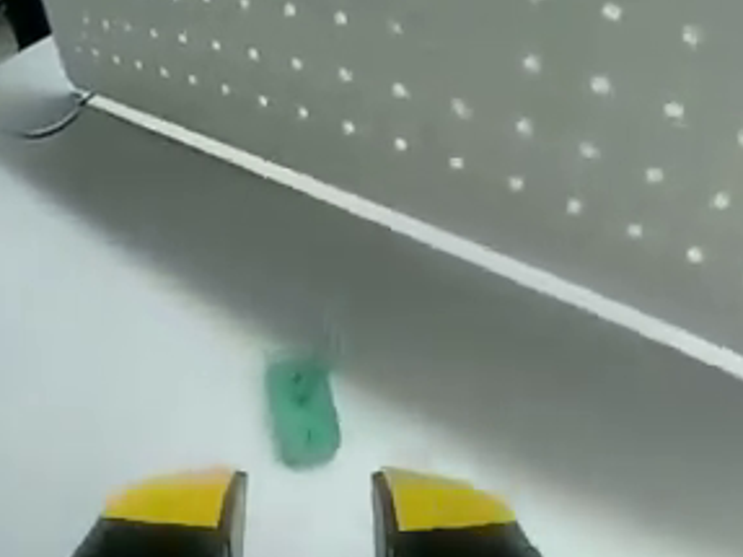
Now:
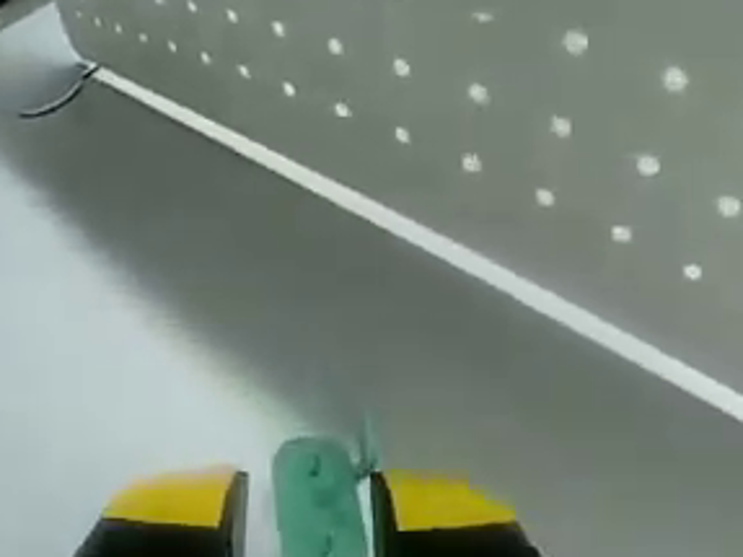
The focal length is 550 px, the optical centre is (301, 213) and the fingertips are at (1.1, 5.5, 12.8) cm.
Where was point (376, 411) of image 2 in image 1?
[369, 378]
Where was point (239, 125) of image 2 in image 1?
[222, 136]
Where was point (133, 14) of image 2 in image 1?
[129, 46]
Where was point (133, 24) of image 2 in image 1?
[129, 54]
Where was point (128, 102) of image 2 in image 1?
[122, 124]
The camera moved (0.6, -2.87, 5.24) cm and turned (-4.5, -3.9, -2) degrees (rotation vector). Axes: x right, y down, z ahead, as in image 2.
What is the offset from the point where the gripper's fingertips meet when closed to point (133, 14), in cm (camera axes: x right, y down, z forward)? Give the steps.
Match in image 1: (129, 46)
Lens distortion: noticeable, but triangulation still works here
Without the rotation = (129, 46) rotated by (4.5, 3.9, 2) degrees = (172, -4)
Shift in x = 172 - 133 = 39 px
Pixels from centre = 172 - 301 = -129 px
Depth = (focal length × move right - pixels from centre × move ahead) / shift = (550 × 0.6 - (-129) × 5.24) / 39 = (330 - (-675.96)) / 39 = 1005.96 / 39 = 25.8 cm
Right of the camera ≈ -8.6 cm
Down from the camera ≈ -10.2 cm
Offset = (right, down, depth) - fingertips = (-8.6, -10.2, 25.8) - (1.1, 5.5, 12.8) = (-9.7, -15.7, 13.0) cm
If I closed now, would that point be between the fingertips? no
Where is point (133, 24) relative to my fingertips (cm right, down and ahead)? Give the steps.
Match in image 1: (129, 54)
Lens distortion: noticeable, but triangulation still works here
Without the rotation = (129, 54) rotated by (4.5, 3.9, 2) degrees = (172, 4)
Shift in x = 172 - 133 = 39 px
Pixels from centre = 172 - 301 = -129 px
Depth = (focal length × move right - pixels from centre × move ahead) / shift = (550 × 0.6 - (-129) × 5.24) / 39 = (330 - (-675.96)) / 39 = 1005.96 / 39 = 25.8 cm
Right of the camera ≈ -8.6 cm
Down from the camera ≈ -9.6 cm
Offset = (right, down, depth) - fingertips = (-8.6, -9.6, 25.8) - (1.1, 5.5, 12.8) = (-9.7, -15.1, 13.0) cm
If I closed now, would that point be between the fingertips? no
